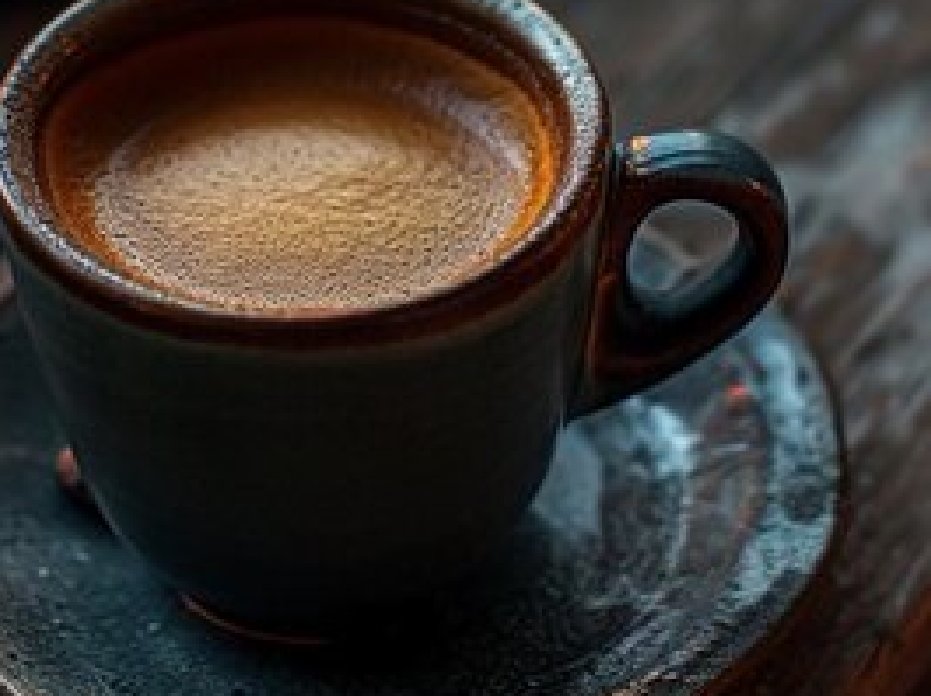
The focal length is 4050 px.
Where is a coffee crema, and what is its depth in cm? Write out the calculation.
Location: (299, 162)
Opposite edges: (43, 166), (554, 162)
Size in pixels = √((554 - 43)² + (166 - 162)²) = 511 px
True size ≈ 6.6 cm
Depth = focal length × true size / size in pixels = 4050 × 6.6 / 511 = 52.3 cm
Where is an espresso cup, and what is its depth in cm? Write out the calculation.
Location: (376, 320)
Opposite edges: (5, 236), (754, 313)
Size in pixels = √((754 - 5)² + (313 - 236)²) = 753 px
True size ≈ 9.5 cm
Depth = focal length × true size / size in pixels = 4050 × 9.5 / 753 = 51.1 cm
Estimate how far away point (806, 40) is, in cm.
64.8
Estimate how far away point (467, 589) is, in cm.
53.2
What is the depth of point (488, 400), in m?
0.497
